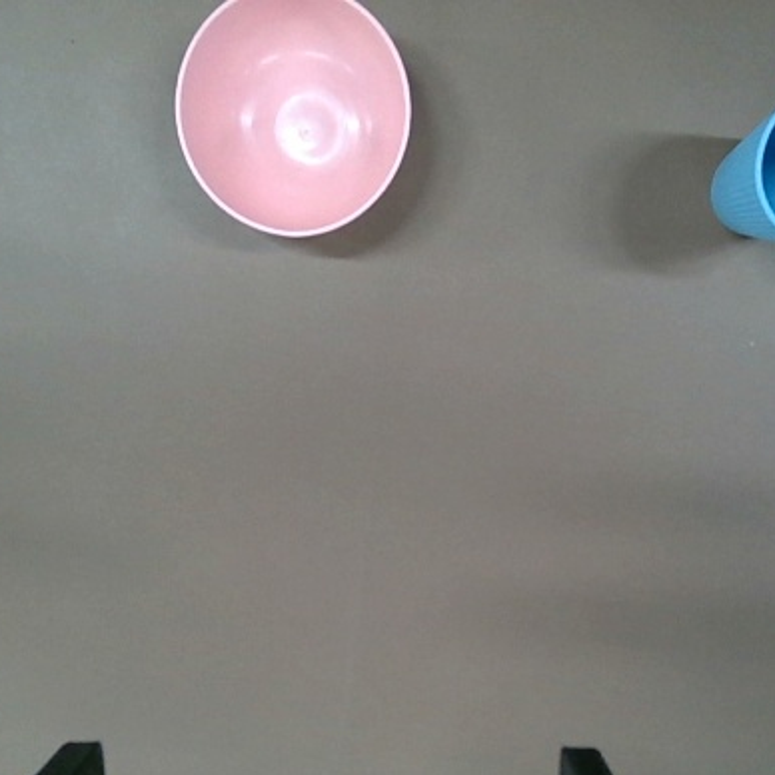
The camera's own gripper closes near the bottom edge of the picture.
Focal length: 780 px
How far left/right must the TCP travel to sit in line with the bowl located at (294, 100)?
4.5 centimetres to the left, more or less.

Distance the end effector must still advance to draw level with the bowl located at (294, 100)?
About 34.5 centimetres.

